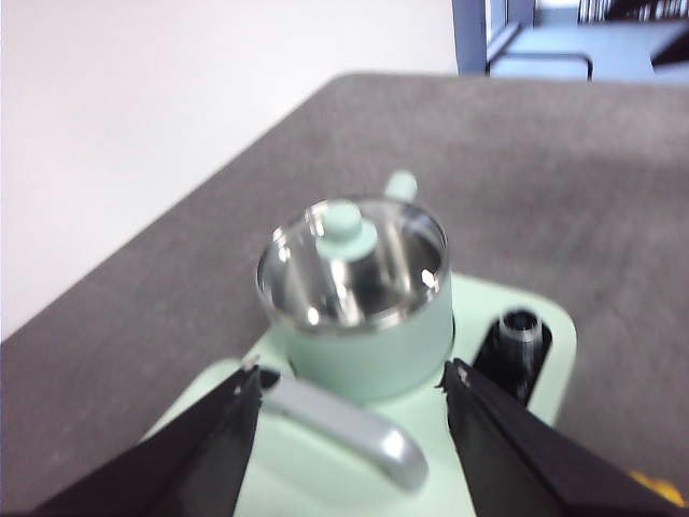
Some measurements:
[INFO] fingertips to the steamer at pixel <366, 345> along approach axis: 0.197 m
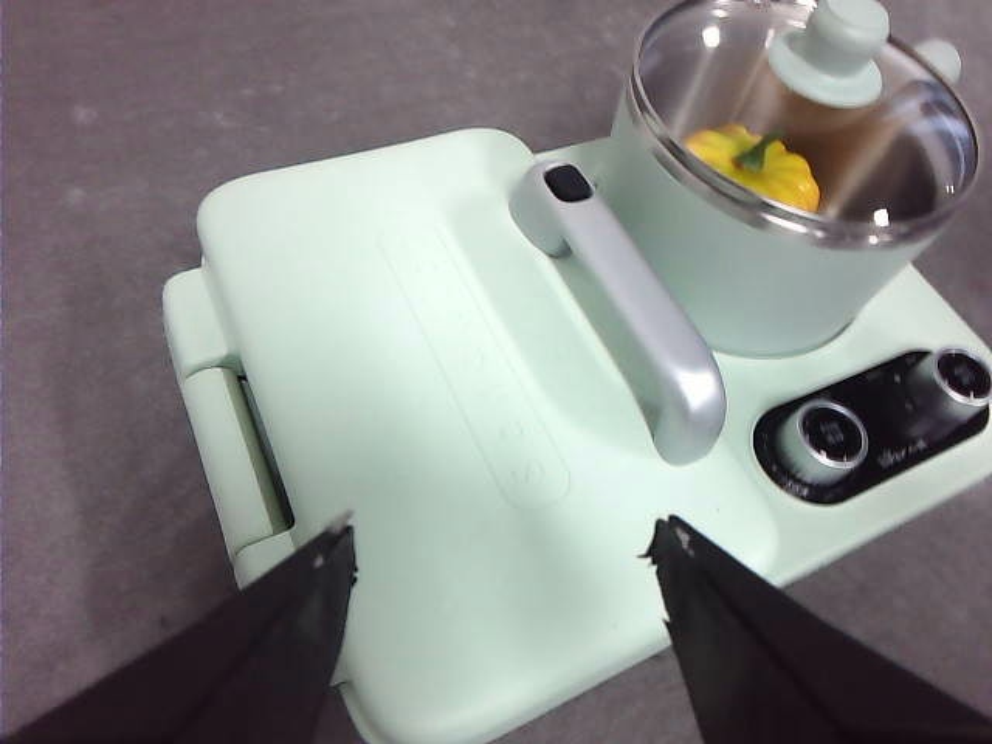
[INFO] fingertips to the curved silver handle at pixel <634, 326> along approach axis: 0.147 m
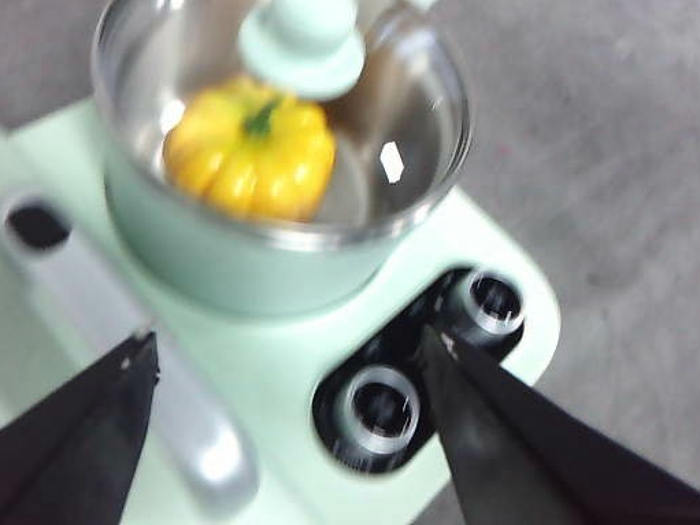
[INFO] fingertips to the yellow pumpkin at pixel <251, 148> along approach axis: 0.165 m
